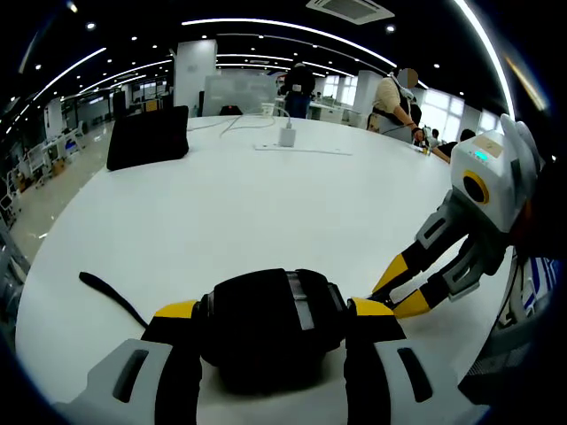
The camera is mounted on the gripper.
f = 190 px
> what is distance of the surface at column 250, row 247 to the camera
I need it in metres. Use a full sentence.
Relative to the camera, the surface at column 250, row 247 sits at a depth of 0.205 m.
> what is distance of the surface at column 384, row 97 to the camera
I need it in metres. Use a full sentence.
Relative to the camera, the surface at column 384, row 97 sits at a depth of 1.071 m.
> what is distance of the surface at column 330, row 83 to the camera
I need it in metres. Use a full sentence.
Relative to the camera, the surface at column 330, row 83 sits at a depth of 5.152 m.
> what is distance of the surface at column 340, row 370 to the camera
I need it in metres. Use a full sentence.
Relative to the camera, the surface at column 340, row 370 sits at a depth of 0.107 m.
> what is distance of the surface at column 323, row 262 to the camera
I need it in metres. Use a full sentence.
Relative to the camera, the surface at column 323, row 262 sits at a depth of 0.204 m.
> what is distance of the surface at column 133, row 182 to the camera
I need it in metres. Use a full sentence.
Relative to the camera, the surface at column 133, row 182 sits at a depth of 0.289 m.
